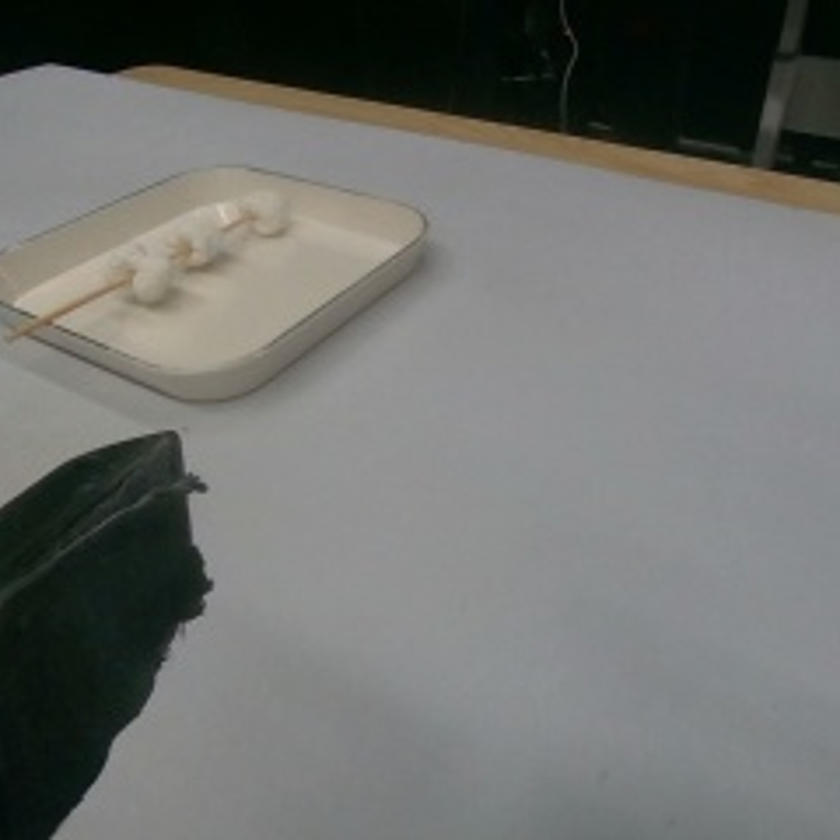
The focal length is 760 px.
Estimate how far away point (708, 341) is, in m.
0.30
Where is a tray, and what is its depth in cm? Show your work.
Pixel: (253, 306)
Opposite edges: (61, 349), (394, 203)
Span in pixels = sqrt((394 - 61)**2 + (349 - 203)**2) = 364 px
Physical span ~ 15.6 cm
Depth = focal length * physical span / span in pixels = 760 * 15.6 / 364 = 32.6 cm
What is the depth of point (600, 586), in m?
0.21
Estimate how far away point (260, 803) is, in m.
0.16
